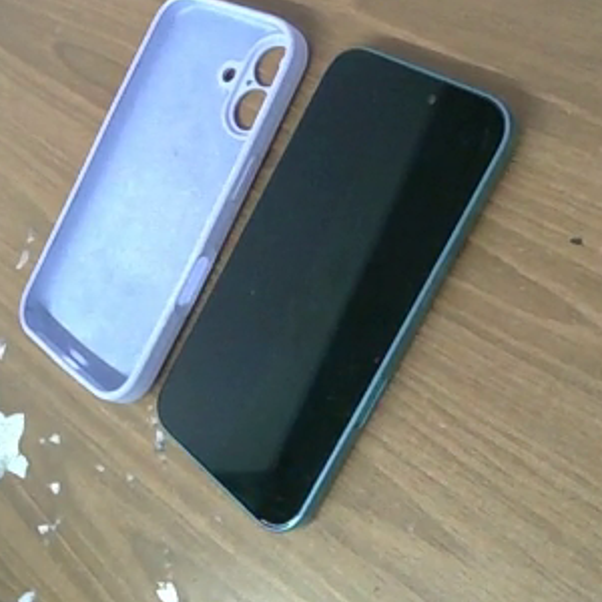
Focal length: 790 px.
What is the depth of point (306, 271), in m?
0.251
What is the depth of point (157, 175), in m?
0.304
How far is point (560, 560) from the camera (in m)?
0.197
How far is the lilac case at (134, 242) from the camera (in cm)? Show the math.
True span ≈ 15.1 cm
Opposite edges: (72, 373), (245, 9)
Span in the image = sqrt((245 - 72)^2 + (373 - 9)^2) = 403 px
Distance = focal length * true span / span in the image = 790 * 15.1 / 403 = 29.6 cm
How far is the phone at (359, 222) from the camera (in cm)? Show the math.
True span ≈ 14.5 cm
Opposite edges: (222, 485), (438, 74)
Span in the image = sqrt((438 - 222)^2 + (485 - 74)^2) = 464 px
Distance = focal length * true span / span in the image = 790 * 14.5 / 464 = 24.7 cm
